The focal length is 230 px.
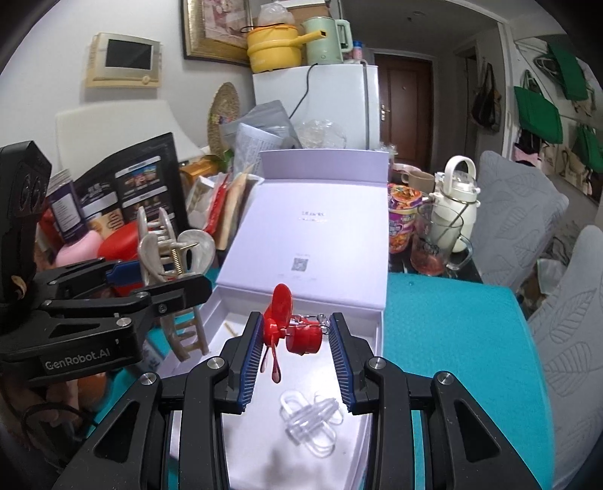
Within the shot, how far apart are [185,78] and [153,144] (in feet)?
1.447

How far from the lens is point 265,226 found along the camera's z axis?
34.4 centimetres

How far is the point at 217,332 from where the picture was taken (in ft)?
0.993

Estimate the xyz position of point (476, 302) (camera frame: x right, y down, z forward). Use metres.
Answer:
(0.281, 0.071, 0.276)

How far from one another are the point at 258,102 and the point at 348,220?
31.40 inches

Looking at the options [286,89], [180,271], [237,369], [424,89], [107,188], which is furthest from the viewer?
[424,89]

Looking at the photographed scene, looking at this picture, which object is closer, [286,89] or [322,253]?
[322,253]

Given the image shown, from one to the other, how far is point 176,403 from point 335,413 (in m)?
0.199

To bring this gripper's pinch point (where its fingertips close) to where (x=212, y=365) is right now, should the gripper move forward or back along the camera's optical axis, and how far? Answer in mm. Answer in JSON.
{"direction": "back", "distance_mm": 54}

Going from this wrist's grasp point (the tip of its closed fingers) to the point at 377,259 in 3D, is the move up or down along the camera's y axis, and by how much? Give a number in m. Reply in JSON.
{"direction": "up", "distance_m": 0.033}

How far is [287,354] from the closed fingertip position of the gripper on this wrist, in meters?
0.165

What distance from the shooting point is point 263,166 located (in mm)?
395

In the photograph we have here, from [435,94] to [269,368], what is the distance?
385.6 cm

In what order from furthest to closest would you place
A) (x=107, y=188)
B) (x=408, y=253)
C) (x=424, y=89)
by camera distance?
(x=424, y=89)
(x=408, y=253)
(x=107, y=188)

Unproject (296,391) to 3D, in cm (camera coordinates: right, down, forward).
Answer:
(0.0, 15.1, 22.9)

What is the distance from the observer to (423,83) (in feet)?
7.786

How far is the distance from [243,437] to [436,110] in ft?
12.787

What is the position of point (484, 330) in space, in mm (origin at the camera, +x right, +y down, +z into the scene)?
(270, 106, 239)

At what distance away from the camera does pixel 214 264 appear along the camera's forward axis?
0.402m

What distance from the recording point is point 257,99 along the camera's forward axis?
79.5 cm

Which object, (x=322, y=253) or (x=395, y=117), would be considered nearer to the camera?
(x=322, y=253)

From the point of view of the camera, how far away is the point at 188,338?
140 mm

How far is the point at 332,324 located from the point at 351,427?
6.60 inches

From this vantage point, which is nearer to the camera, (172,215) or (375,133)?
(172,215)

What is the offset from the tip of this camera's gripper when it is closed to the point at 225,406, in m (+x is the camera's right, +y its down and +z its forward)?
(-0.025, 0.013, -0.066)

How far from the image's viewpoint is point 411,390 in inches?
2.57

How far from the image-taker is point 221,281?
0.304 metres
